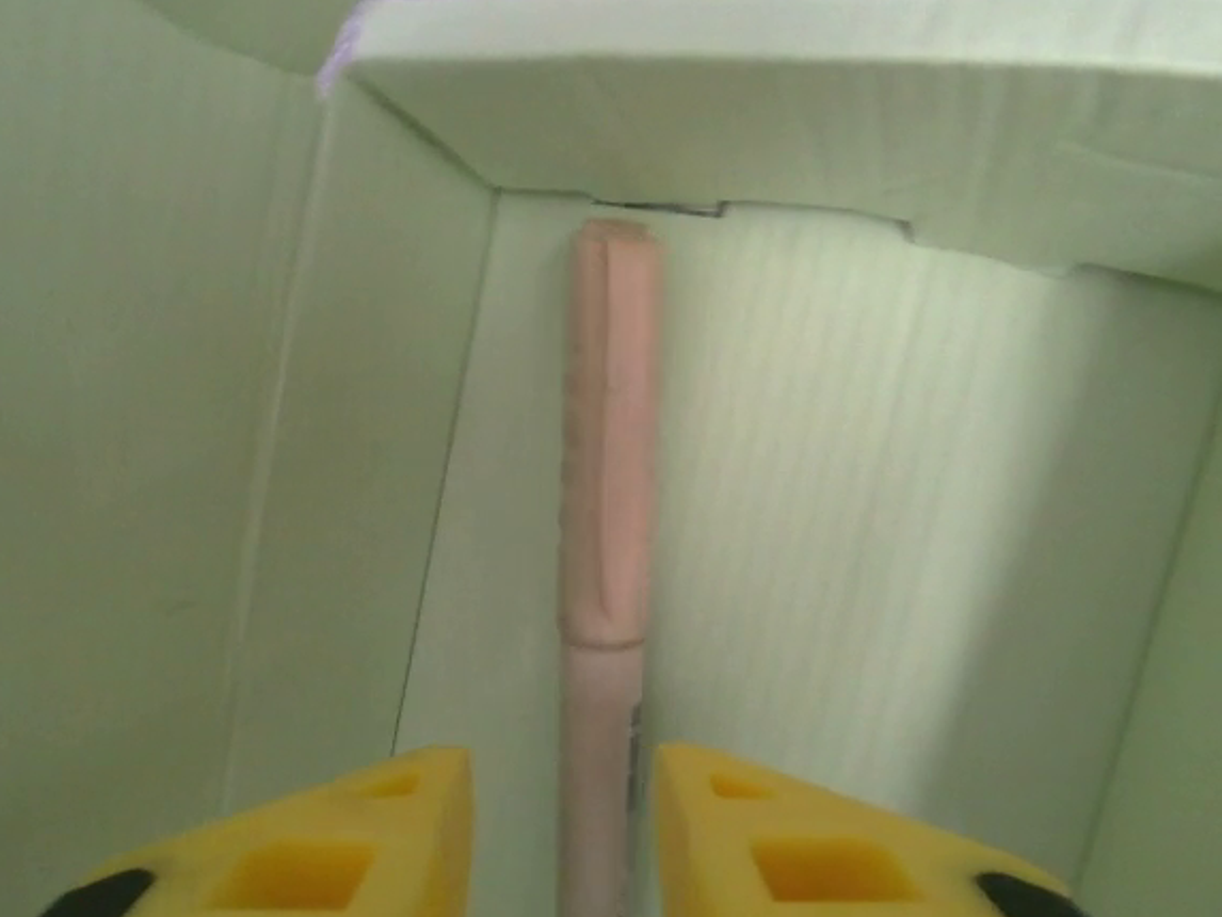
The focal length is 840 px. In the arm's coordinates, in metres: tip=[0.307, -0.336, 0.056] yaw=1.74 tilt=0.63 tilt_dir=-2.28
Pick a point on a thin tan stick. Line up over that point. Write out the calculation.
Thin tan stick: at (608, 455)
Where the gripper would land: (643, 731)
Error right in the image ~ -0.004 m
Error up in the image ~ 0.038 m
Image right, in the arm's axes = (cos(yaw), sin(yaw)) = (cos(1.74), sin(1.74)) = (-0.168, 0.986)
Image up, in the arm's axes = (-sin(yaw), cos(yaw)) = (-0.986, -0.168)
Move = error right * image right + error up * image up = -0.004 * (-0.168, 0.986) + 0.038 * (-0.986, -0.168) = (-0.037, -0.010) m
Goal = tip + move = (0.307, -0.336) + (-0.037, -0.010) = (0.270, -0.346) m
Length of the move = sqrt((-0.037)**2 + (-0.010)**2) = 0.038 m
Lined up already (within 0.02 m)? 0.038 >= 0.02, so no
